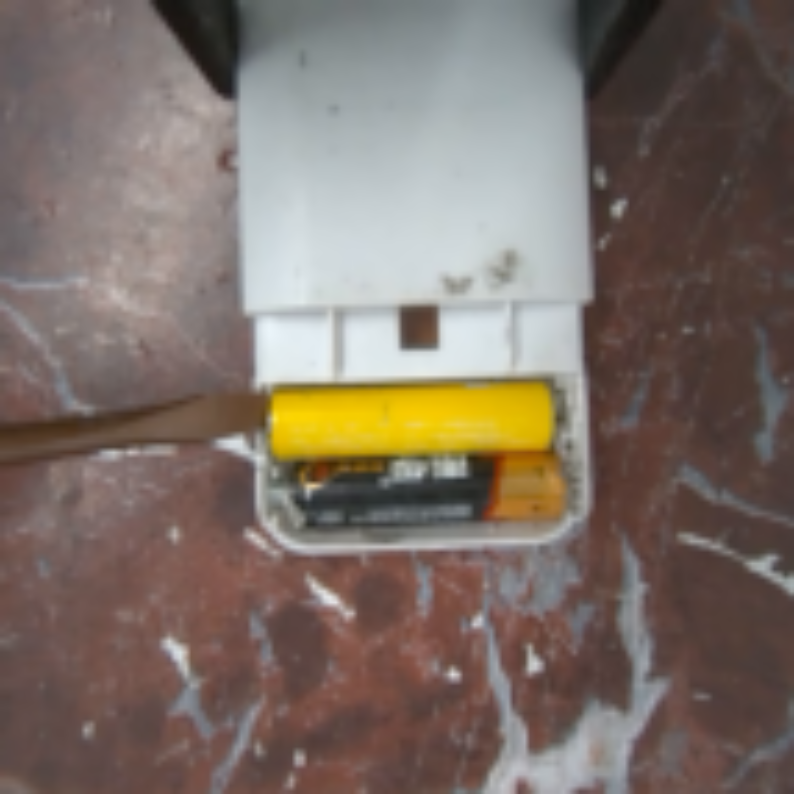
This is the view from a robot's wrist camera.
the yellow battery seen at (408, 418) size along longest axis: 43 millimetres
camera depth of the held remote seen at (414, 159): 81 millimetres
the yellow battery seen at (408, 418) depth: 83 millimetres
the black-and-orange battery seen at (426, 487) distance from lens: 85 millimetres
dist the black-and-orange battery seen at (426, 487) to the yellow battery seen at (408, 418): 11 millimetres
